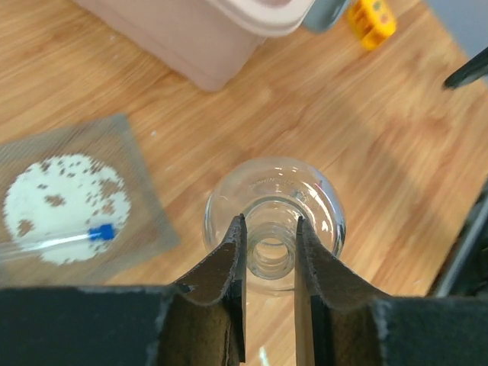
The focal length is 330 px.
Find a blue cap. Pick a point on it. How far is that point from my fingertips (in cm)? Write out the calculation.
Where the fingertips would meet: at (275, 224), depth ≈ 14.9 cm
Blue cap: at (102, 232), depth ≈ 25.0 cm
Ahead = object depth - fingertip depth = 25.0 - 14.9 = 10.1 cm
Right of the fingertips ≈ -13.2 cm
Down from the fingertips ≈ 1.8 cm
Total distance = √(ahead² + right² + down²) = √(10.1² + (-13.2)² + 1.8²) = 16.7 cm
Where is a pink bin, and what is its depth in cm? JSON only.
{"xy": [203, 34], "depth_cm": 23.4}
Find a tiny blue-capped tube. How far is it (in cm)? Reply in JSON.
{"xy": [4, 252], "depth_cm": 22.8}
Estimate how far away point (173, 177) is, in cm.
29.3
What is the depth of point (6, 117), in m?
0.250
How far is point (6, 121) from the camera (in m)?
0.249
